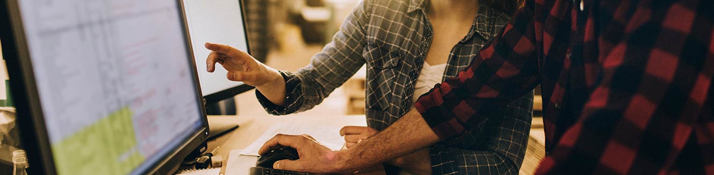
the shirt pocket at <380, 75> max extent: 0.13 meters
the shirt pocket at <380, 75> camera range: 1.15 meters
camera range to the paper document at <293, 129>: 1.16 meters
